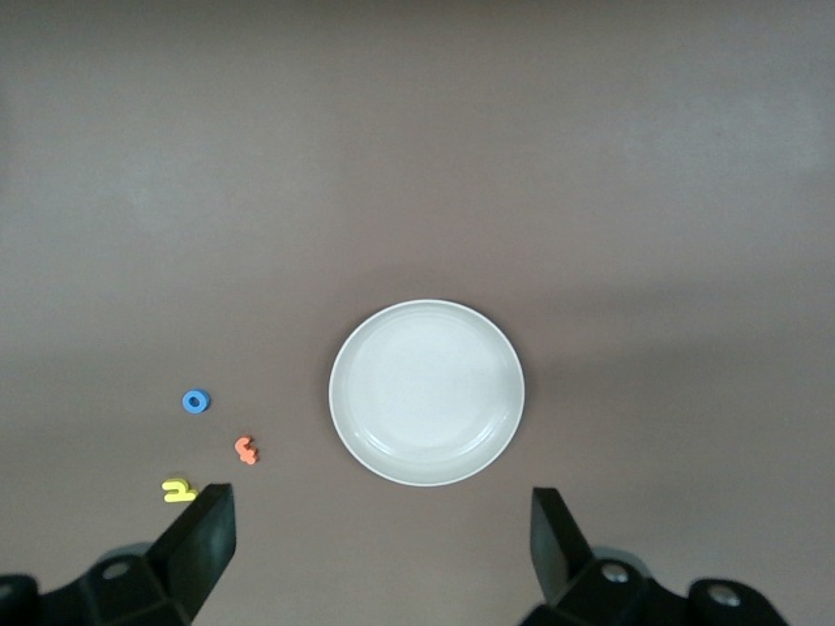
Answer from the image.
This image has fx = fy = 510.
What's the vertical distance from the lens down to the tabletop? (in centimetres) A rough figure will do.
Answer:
51
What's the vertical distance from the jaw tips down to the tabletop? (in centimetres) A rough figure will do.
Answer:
36
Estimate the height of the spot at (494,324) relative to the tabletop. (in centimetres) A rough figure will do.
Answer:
3
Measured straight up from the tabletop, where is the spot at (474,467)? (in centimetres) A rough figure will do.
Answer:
2
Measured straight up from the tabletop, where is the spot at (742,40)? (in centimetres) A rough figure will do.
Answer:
0
